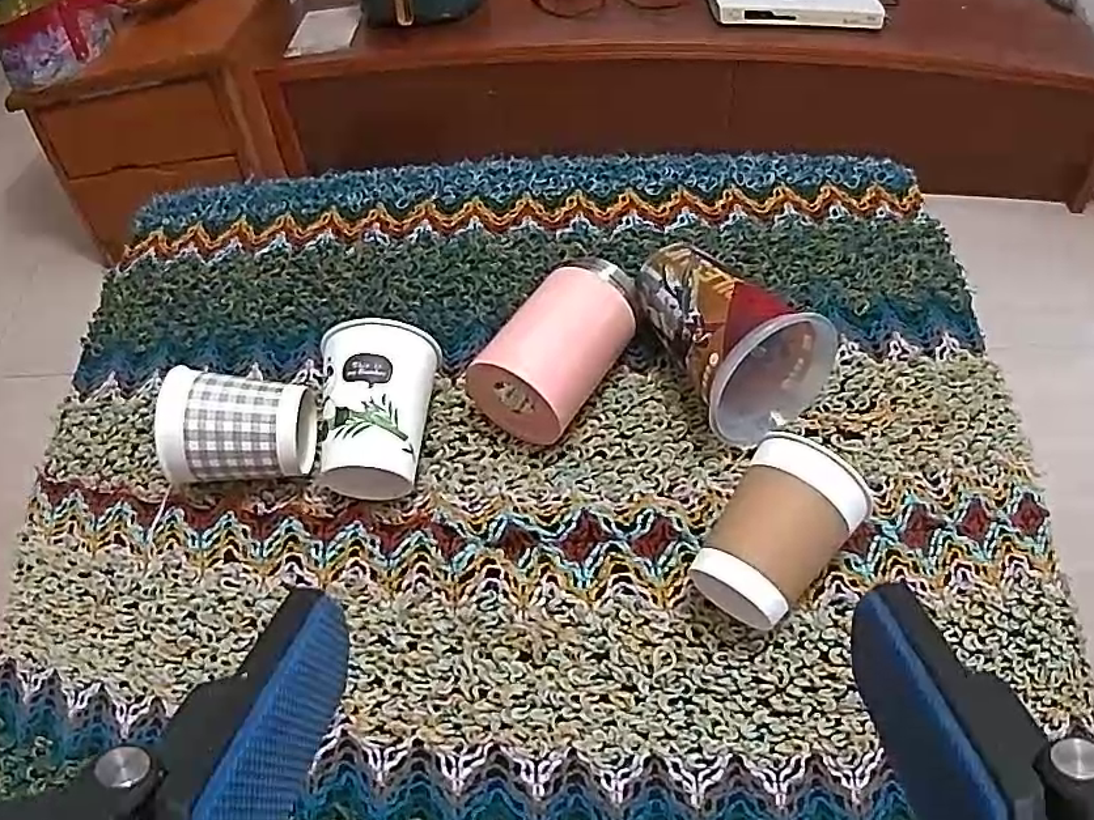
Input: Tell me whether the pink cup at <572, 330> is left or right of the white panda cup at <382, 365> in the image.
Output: right
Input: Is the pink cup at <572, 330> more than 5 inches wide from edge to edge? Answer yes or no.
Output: no
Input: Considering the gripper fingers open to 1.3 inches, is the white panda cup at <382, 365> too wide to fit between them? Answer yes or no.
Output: yes
